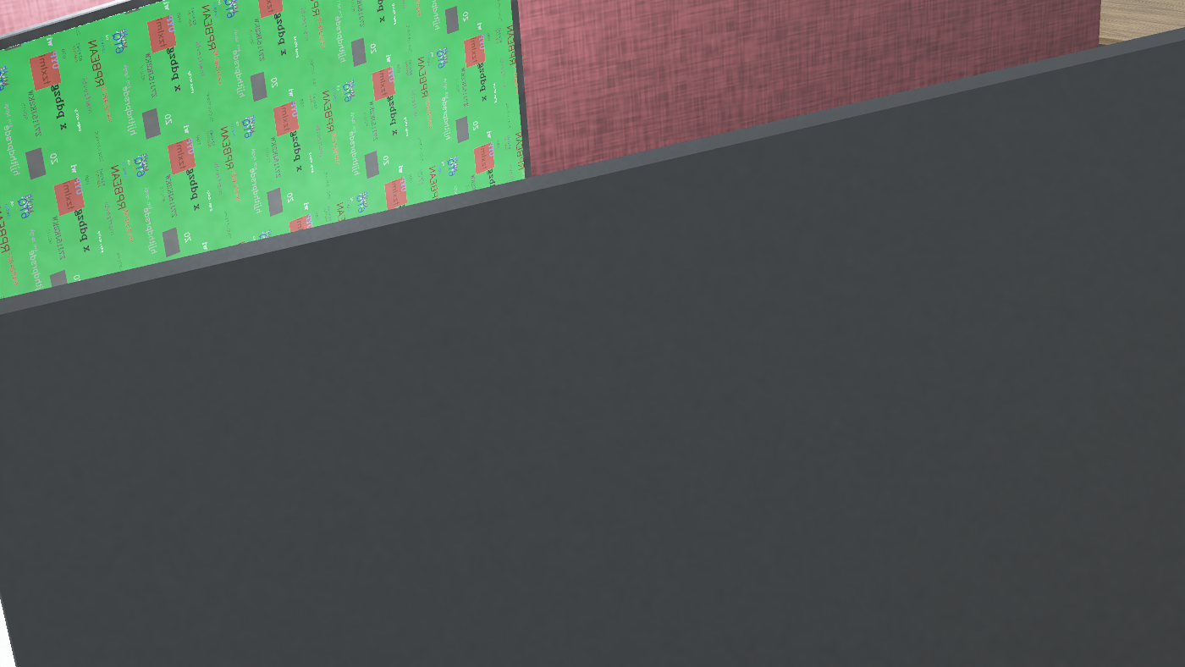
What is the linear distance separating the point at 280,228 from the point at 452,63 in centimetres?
22.9

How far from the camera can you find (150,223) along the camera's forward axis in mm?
1747

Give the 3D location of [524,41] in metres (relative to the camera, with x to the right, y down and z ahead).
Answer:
(-0.077, -0.331, 2.357)

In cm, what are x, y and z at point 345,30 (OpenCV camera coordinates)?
(-21.6, -26.6, 182.8)

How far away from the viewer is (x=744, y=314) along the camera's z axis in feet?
4.369

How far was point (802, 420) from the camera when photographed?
138.7 cm

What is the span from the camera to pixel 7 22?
2.108 meters

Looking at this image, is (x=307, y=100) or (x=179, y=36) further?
(x=307, y=100)

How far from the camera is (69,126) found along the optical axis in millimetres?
1666

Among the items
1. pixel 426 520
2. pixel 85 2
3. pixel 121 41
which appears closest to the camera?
pixel 426 520

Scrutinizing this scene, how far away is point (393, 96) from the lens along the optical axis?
1888mm

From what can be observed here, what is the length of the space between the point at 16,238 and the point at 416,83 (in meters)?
0.412

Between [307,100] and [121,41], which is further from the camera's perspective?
[307,100]

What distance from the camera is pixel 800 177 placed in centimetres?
130.7

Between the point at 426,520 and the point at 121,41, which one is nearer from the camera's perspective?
the point at 426,520

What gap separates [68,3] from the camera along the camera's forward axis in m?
2.126

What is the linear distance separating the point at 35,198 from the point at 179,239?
0.481ft

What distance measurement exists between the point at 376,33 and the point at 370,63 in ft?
0.088

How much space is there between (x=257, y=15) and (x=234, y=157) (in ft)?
0.405

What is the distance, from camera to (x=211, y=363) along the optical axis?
1.189 metres

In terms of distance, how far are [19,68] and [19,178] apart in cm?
8.9

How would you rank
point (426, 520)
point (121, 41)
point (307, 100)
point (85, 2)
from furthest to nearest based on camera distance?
point (85, 2), point (307, 100), point (121, 41), point (426, 520)

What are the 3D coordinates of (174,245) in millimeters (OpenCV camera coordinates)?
(-355, -75, 1771)
